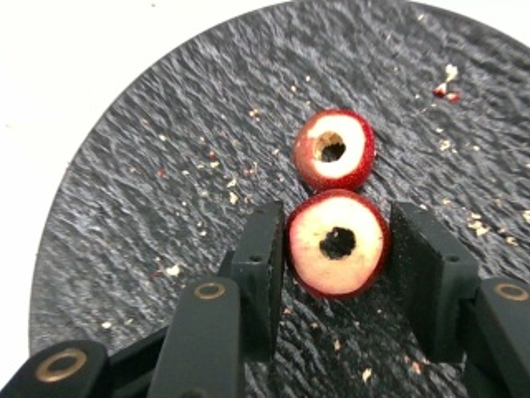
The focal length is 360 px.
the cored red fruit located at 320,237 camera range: 9.3 cm
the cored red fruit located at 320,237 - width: 2.6 cm
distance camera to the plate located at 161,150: 14.1 cm
